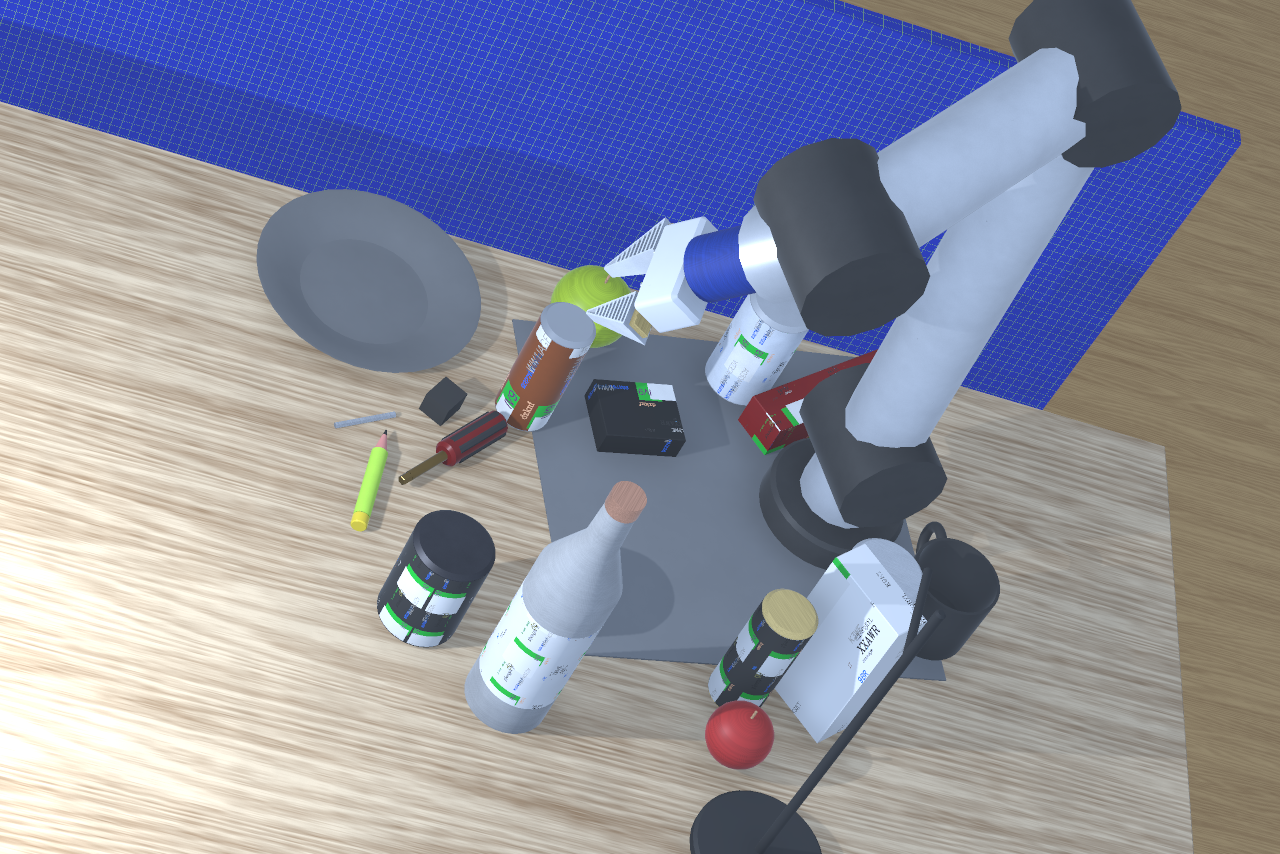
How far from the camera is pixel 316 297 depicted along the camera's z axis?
3.10m

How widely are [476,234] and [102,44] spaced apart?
1.498 ft

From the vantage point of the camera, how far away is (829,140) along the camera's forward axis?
8.429 ft

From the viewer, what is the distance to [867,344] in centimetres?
372.5

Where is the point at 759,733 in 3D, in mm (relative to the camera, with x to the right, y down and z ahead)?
(104, 267, 2920)

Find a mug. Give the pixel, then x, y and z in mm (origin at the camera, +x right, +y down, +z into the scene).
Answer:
[954, 590], at (295, 154, 3153)

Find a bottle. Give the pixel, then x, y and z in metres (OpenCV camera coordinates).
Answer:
(553, 619), at (-0.071, 0.159, 2.765)

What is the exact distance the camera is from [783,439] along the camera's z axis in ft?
10.47

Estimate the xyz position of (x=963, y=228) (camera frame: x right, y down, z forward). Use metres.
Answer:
(0.274, -0.168, 2.838)

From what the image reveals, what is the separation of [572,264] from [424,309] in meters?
0.52

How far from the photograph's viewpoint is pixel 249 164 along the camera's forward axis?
11.662ft

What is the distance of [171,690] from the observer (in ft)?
9.15

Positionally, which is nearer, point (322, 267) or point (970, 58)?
point (322, 267)

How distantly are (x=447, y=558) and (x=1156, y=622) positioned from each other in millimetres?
788

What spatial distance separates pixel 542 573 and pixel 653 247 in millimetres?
284

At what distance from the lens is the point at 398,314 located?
313.0cm

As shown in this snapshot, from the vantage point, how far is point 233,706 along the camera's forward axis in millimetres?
2801

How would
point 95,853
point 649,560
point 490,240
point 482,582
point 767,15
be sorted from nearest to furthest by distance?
1. point 95,853
2. point 482,582
3. point 649,560
4. point 767,15
5. point 490,240

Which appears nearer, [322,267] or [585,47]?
[322,267]
